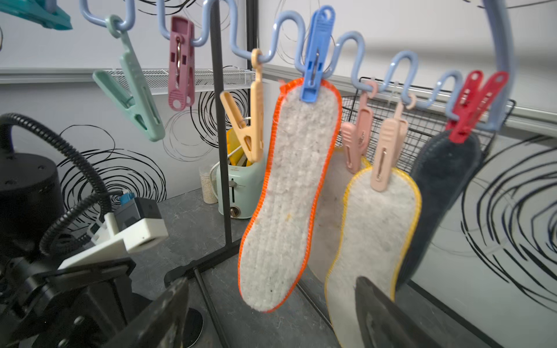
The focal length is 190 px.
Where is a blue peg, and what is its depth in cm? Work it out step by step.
Position in the image: (316, 54)
Endpoints: (306, 52), (327, 55)
Size in the image = sqrt((327 - 306)^2 + (55 - 52)^2) = 21 px
Physical size: about 1.5 cm
Depth = focal length * physical size / size in the image = 190 * 1.5 / 21 = 13.6 cm
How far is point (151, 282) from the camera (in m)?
0.456
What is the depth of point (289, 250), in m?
0.179
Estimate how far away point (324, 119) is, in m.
0.153
